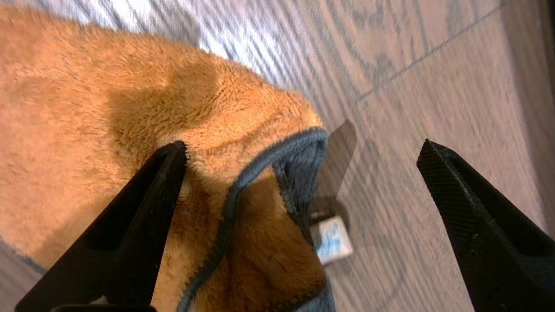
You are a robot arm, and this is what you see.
Q1. distance camera the cloth at (x=109, y=110)
1: 5.4 cm
2: 11.4 cm
A1. 2

Q2. Work out how far the cloth at (x=109, y=110) is from the point at (x=191, y=11).
1: 3.5 cm
2: 5.8 cm
A2. 2

Q3. Tell me the distance between the camera and the point at (x=102, y=110).
1: 11.4 cm
2: 16.2 cm
A3. 1

